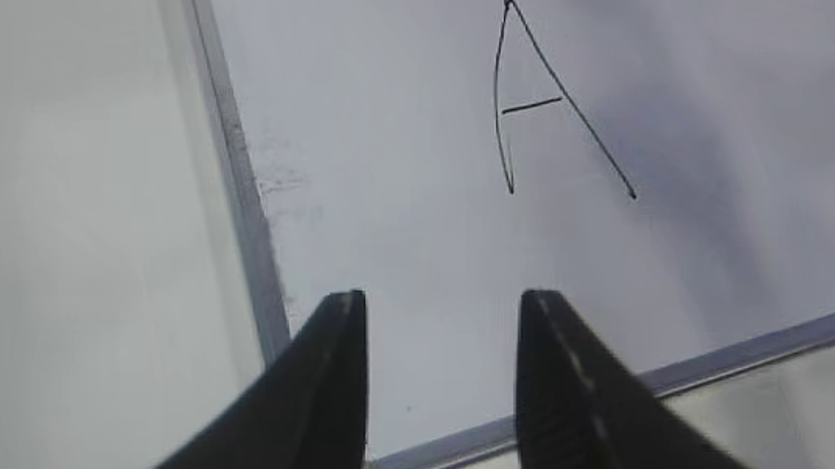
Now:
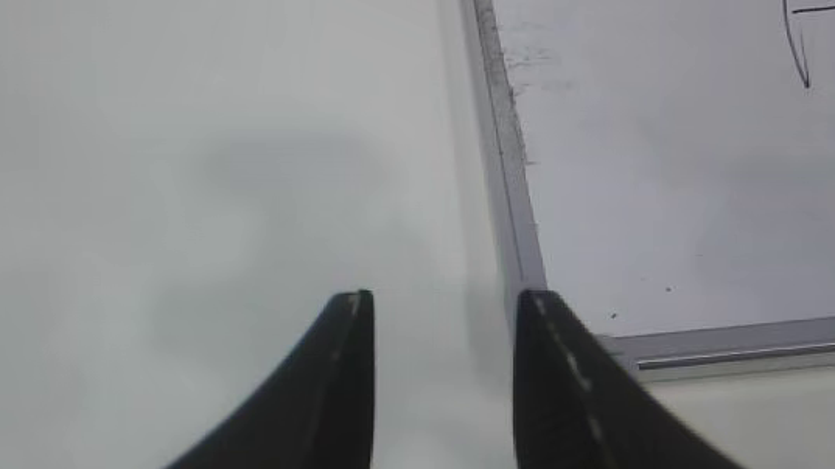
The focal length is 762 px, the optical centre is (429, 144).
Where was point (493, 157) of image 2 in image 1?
[256, 301]
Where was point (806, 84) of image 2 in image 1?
[511, 190]
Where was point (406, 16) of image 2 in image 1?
[153, 136]
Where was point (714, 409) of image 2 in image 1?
out of view
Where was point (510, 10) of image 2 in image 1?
[258, 124]
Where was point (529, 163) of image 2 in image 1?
[288, 299]
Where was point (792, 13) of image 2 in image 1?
[501, 113]
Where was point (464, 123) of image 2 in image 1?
[225, 263]
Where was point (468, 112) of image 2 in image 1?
[228, 250]
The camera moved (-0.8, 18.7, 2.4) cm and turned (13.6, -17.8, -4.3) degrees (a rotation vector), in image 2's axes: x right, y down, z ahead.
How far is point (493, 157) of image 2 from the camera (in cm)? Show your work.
Same point in image 1: (256, 301)
Lens distortion: small
Corrected for the turn = (256, 301) rotated by (-13.6, 17.8, 4.3) degrees = (474, 492)
Parallax in y = 492 − 157 = 335 px
Pixels from centre = 492 − 144 = 348 px
Depth = (focal length × move down − pixels from centre × move ahead) ÷ parallax = (762 × 18.7 − 348 × 2.4) ÷ 335 = (14249.4 − 835.2) ÷ 335 = 13414.2 ÷ 335 = 40.0 cm
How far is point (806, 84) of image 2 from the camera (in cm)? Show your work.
Same point in image 1: (511, 190)
Lens distortion: small
Corrected for the turn = (511, 190) rotated by (-13.6, 17.8, 4.3) degrees = (767, 409)
Parallax in y = 409 − 84 = 325 px
Pixels from centre = 409 − 144 = 265 px
Depth = (focal length × move down − pixels from centre × move ahead) ÷ parallax = (762 × 18.7 − 265 × 2.4) ÷ 325 = (14249.4 − 636) ÷ 325 = 13613.4 ÷ 325 = 41.9 cm
